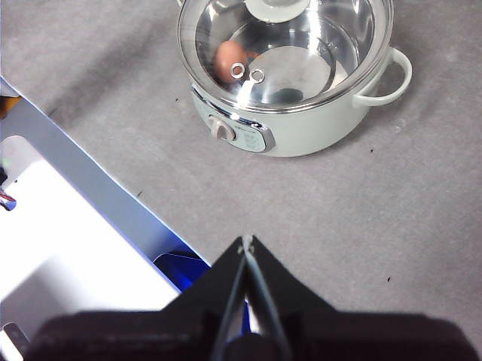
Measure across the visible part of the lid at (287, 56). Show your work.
Real span ≈ 21.7 cm
Edges: (183, 56), (382, 56)
Span in the image = 382 - 183 = 199 px
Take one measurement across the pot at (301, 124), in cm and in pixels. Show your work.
Real span ≈ 23.2 cm
Edges: (191, 78), (411, 78)
Span in the image = 411 - 191 = 220 px
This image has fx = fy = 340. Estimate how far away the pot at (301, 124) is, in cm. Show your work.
Depth = focal length * real span / span in the image = 340 * 23.2 / 220 = 35.9 cm
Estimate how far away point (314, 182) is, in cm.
45.6
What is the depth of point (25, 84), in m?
0.589
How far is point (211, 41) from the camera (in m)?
0.444
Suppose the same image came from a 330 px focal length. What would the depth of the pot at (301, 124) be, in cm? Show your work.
Depth = focal length * real span / span in the image = 330 * 23.2 / 220 = 34.8 cm
